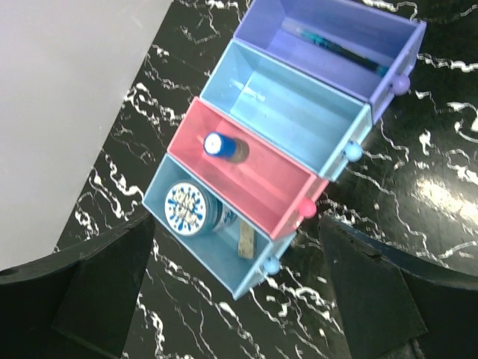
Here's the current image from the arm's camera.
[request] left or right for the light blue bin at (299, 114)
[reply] right
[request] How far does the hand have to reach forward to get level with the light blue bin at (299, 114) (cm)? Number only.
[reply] 20.6
